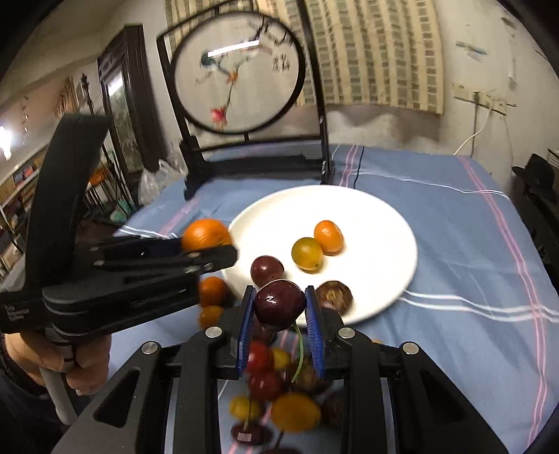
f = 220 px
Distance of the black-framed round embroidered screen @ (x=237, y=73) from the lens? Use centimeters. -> Maybe 33.6 cm.
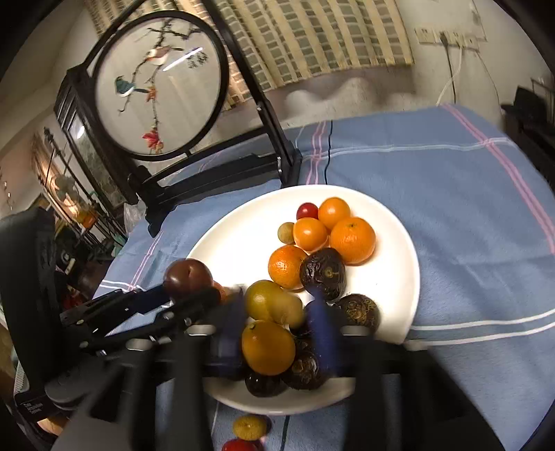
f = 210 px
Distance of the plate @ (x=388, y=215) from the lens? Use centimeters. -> Maybe 19.1 cm.
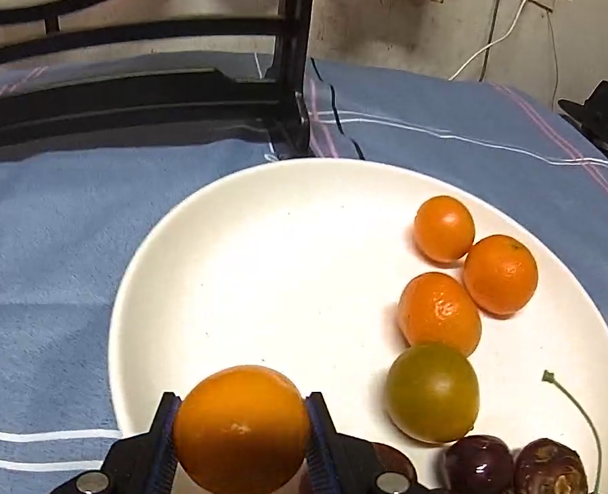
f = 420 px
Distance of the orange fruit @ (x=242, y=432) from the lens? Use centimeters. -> Maybe 8.8 cm.
